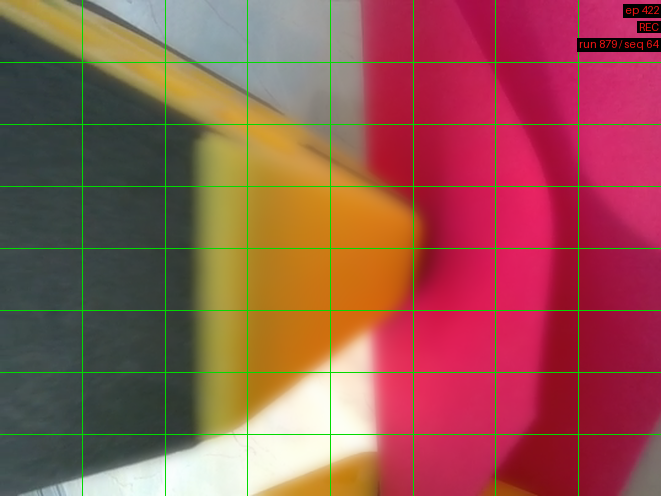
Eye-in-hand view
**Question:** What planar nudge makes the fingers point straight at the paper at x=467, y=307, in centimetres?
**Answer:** 1.1 cm to the right / 3.7 cm up

